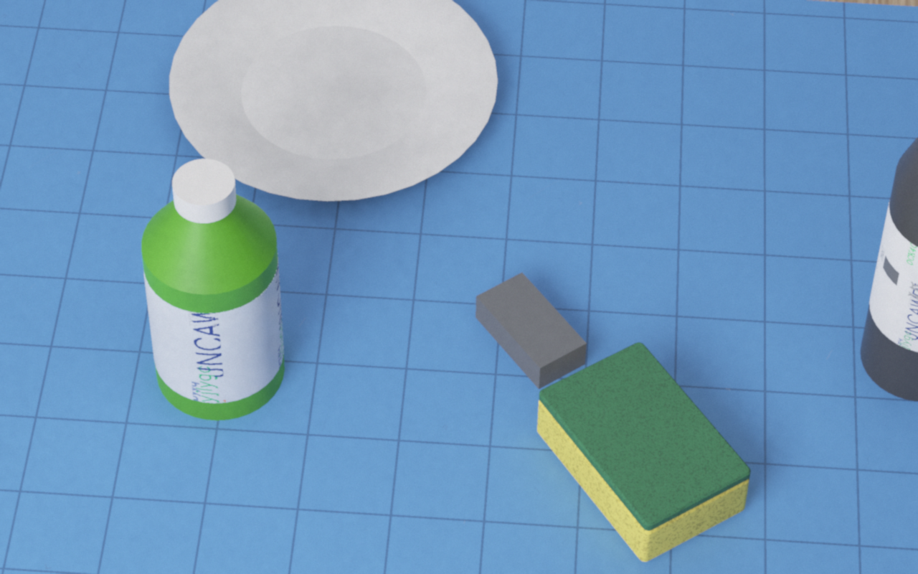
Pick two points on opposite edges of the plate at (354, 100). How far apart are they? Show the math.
Actual size ≈ 18.1 cm
Edge pixels: (171, 100), (494, 100)
Size in the image = 494 − 171 = 323 px
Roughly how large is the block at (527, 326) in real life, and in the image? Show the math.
Actual size ≈ 6.2 cm
Edge pixels: (492, 287), (568, 372)
Size in the image = √((568 − 492)² + (372 − 287)²) = 114 px
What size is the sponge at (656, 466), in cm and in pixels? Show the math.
Actual size ≈ 10.3 cm
Edge pixels: (579, 370), (706, 529)
Size in the image = √((706 − 579)² + (529 − 370)²) = 203 px
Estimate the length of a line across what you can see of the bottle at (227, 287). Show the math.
Actual size ≈ 6.5 cm
Edge pixels: (146, 294), (279, 284)
Size in the image = √((279 − 146)² + (294 − 284)²) = 133 px
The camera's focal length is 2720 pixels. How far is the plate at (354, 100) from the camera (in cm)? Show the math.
Depth = focal length × actual size ÷ size in the image = 2720 × 18.1 ÷ 323 = 152.4 cm
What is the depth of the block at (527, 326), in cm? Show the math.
Depth = focal length × actual size ÷ size in the image = 2720 × 6.2 ÷ 114 = 147.9 cm
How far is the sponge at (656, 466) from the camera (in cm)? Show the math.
Depth = focal length × actual size ÷ size in the image = 2720 × 10.3 ÷ 203 = 138.0 cm
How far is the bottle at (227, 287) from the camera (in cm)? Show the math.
Depth = focal length × actual size ÷ size in the image = 2720 × 6.5 ÷ 133 = 132.9 cm
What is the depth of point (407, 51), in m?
1.563
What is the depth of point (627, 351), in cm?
138.5
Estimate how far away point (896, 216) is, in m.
1.328
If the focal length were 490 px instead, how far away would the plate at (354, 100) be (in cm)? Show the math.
Depth = focal length × actual size ÷ size in the image = 490 × 18.1 ÷ 323 = 27.5 cm
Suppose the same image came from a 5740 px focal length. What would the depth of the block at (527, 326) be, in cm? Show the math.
Depth = focal length × actual size ÷ size in the image = 5740 × 6.2 ÷ 114 = 312.2 cm
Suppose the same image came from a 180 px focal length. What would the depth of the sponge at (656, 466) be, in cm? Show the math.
Depth = focal length × actual size ÷ size in the image = 180 × 10.3 ÷ 203 = 9.1 cm
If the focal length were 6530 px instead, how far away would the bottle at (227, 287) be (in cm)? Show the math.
Depth = focal length × actual size ÷ size in the image = 6530 × 6.5 ÷ 133 = 319.1 cm
